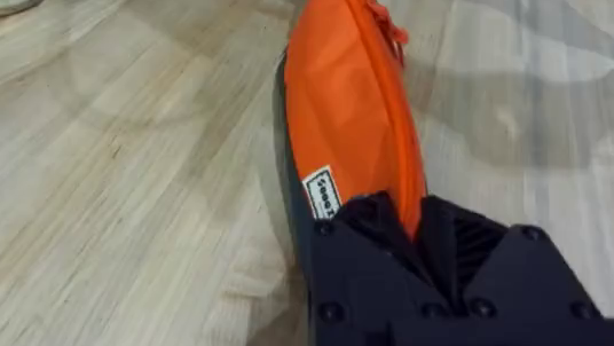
Prompt: Checking: how far is the orange fabric seen at <349, 97> from my camera right now? Use cm.
Response: Approximately 22.8 cm.

Prompt: Is the point at <372, 4> located more distant from the camera compared to the point at <488, 180>? Yes or no?
Response: no

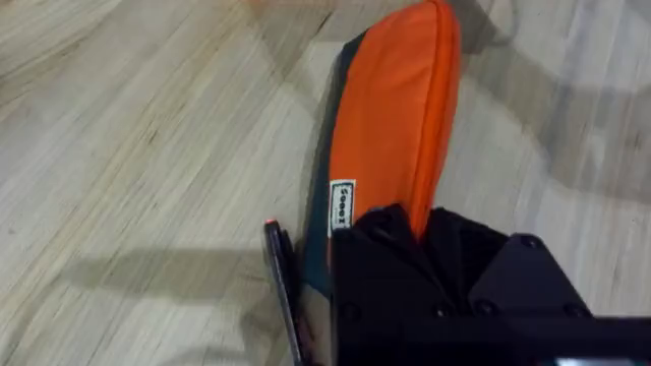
Prompt: Checking: how far is the dark pen seen at <283, 290> from my camera right now? Use cm.
Response: Approximately 24.9 cm.

Prompt: Is the point at <348, 137> located more distant from the camera compared to the point at <148, 26>? Yes or no?
Response: no

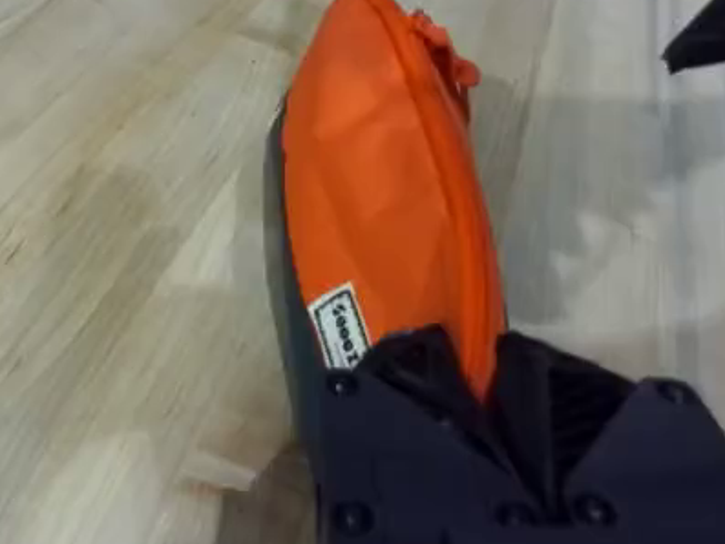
Prompt: Checking: how far is the small white label seen at <344, 329> from my camera right now? Use cm.
Response: Approximately 23.1 cm.

Prompt: Is the point at <289, 39> located more distant from the camera compared to the point at <351, 340>? Yes or no?
Response: yes

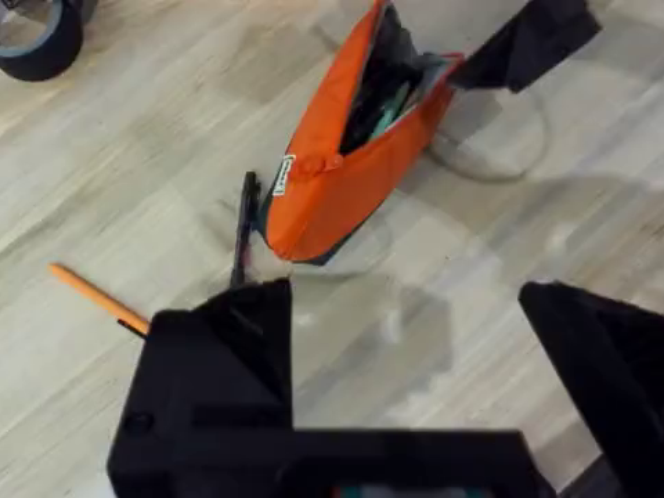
Prompt: Checking: how far is the point at <54, 266> from my camera right now? Use cm.
Response: Approximately 44.8 cm.

